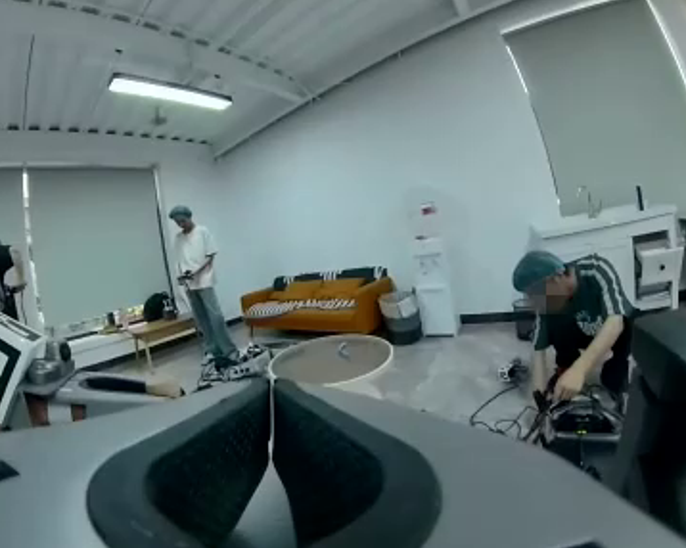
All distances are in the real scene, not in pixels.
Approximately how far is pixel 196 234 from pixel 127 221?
1412 mm

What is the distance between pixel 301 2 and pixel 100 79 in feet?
6.50

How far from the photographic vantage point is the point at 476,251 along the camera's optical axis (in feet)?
8.81

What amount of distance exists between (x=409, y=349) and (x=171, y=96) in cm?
302.1

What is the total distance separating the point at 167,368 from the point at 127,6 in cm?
330.4

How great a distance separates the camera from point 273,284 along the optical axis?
4.01 metres

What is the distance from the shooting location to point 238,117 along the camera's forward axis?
339.1cm

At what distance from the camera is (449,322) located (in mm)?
2612

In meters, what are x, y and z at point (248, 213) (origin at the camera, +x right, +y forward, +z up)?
(-1.398, 4.047, 0.897)

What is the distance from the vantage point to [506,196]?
2441mm

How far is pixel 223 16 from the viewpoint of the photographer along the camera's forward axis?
5.180 feet

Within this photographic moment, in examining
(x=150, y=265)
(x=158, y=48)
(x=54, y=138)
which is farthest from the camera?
(x=150, y=265)

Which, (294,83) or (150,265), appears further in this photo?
(150,265)

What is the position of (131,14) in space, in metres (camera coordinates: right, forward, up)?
(-1.400, 1.174, 1.848)

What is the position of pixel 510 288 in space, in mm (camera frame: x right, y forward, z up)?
(1540, 2593, -153)

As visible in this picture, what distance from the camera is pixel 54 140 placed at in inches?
81.51

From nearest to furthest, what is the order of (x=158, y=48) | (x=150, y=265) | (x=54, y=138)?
(x=158, y=48), (x=54, y=138), (x=150, y=265)

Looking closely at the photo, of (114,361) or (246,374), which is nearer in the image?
(246,374)

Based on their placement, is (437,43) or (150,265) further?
(150,265)

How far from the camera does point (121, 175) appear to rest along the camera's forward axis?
2.98m

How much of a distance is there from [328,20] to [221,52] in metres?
1.03

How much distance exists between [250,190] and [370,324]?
2635 millimetres

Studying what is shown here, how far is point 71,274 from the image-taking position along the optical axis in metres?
2.50
